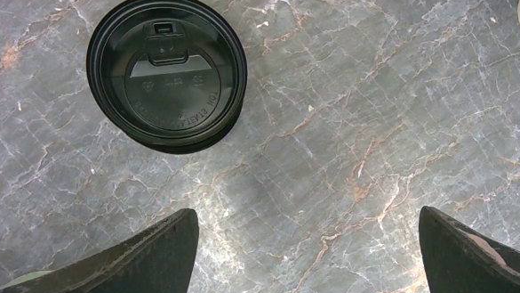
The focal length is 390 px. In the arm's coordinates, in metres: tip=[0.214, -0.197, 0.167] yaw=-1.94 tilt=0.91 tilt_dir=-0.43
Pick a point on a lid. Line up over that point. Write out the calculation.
Lid: at (165, 57)
Spot straight below the gripper: (294, 197)
Offset right in the image ≈ -0.083 m
Offset up in the image ≈ 0.092 m
Image right, in the arm's axes = (cos(yaw), sin(yaw)) = (cos(-1.94), sin(-1.94)) = (-0.361, -0.933)
Image up, in the arm's axes = (-sin(yaw), cos(yaw)) = (0.933, -0.361)
Move = offset right · image right + offset up · image up = -0.083 · (-0.361, -0.933) + 0.092 · (0.933, -0.361) = (0.116, 0.044) m
Goal = tip + move = (0.214, -0.197) + (0.116, 0.044) = (0.330, -0.153) m
Distance to move = √(0.116² + 0.044²) = 0.124 m
Lined up already (within 0.02 m)? 0.124 ≥ 0.02, so no
